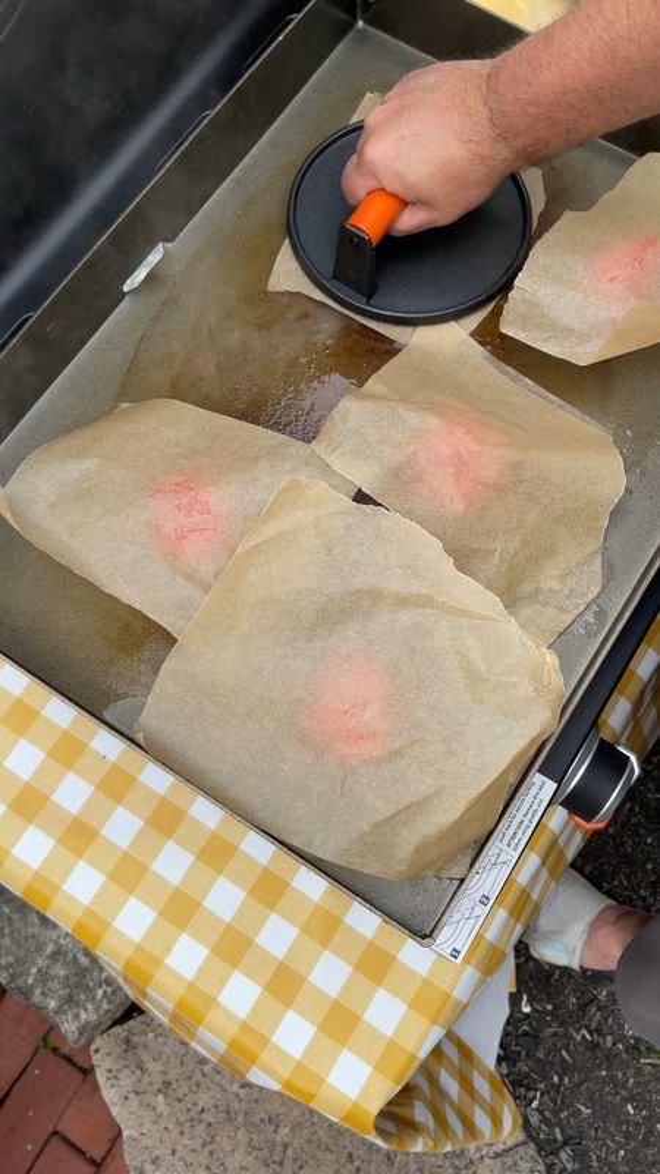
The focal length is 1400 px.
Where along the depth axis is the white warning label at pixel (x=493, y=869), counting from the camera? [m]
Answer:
About 1.012 meters.
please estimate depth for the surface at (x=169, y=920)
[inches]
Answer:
Around 40.8 inches.
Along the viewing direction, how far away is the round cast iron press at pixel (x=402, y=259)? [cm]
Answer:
It's 104.2 centimeters away.
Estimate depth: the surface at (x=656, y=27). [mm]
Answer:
Its depth is about 910 millimeters.
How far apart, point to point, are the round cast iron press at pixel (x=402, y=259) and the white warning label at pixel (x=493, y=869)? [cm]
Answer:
45.3 centimeters
